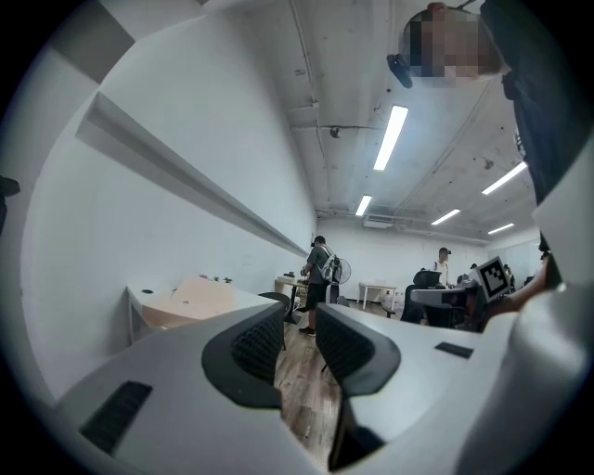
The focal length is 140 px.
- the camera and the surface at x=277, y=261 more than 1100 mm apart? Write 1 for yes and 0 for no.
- 1
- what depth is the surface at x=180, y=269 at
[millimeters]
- 768 mm
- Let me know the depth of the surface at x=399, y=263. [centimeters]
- 452.0 cm
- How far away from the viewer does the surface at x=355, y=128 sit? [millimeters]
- 1642 mm
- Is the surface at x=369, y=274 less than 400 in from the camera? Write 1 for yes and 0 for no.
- 1
